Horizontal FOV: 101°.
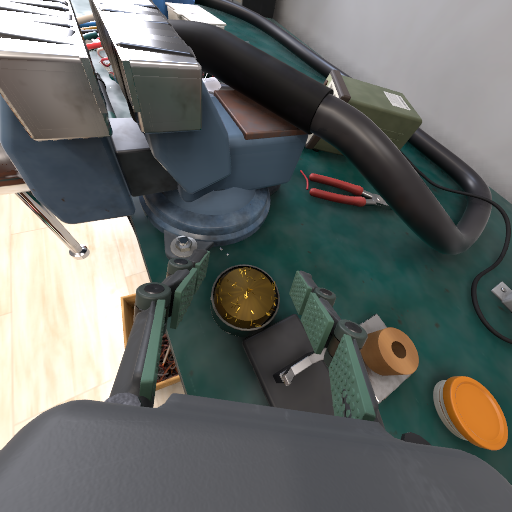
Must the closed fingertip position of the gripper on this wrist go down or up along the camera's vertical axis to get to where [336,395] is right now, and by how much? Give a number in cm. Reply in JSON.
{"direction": "down", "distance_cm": 4.0}

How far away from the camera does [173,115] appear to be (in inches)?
5.54

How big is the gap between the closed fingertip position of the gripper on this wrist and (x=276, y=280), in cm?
10.4

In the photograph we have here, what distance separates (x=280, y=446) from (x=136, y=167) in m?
0.240

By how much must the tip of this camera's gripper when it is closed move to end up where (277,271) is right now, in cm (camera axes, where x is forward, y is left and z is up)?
(10.6, -3.2, 0.1)

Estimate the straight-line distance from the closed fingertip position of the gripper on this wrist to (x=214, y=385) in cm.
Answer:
10.9

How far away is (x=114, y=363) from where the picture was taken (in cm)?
81.4

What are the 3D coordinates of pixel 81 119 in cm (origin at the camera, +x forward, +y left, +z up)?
(12.0, 10.0, 7.8)

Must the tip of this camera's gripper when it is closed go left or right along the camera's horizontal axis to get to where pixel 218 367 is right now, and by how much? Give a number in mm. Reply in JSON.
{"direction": "left", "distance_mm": 33}

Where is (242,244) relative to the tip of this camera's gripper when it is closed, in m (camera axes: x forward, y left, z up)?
(0.117, 0.015, 0.037)

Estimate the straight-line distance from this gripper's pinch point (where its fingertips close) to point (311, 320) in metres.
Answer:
0.055

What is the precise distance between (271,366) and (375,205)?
336 millimetres

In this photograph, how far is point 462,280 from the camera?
0.339 m

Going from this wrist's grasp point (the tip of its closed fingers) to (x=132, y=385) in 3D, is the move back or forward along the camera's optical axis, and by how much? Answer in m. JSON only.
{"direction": "back", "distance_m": 0.107}

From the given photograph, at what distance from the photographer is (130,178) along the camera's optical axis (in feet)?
0.696

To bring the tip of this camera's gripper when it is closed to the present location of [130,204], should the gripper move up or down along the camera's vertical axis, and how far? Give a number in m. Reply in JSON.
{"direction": "up", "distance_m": 0.073}

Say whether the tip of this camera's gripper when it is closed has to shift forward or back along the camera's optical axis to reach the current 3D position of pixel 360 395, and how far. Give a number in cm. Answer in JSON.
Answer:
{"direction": "back", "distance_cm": 9.4}

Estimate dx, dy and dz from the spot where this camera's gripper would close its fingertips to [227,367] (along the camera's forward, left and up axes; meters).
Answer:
(0.038, 0.024, -0.088)

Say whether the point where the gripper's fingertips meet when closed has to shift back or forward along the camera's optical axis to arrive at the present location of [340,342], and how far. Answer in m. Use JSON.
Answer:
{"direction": "back", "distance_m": 0.059}

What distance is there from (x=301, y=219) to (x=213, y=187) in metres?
0.151
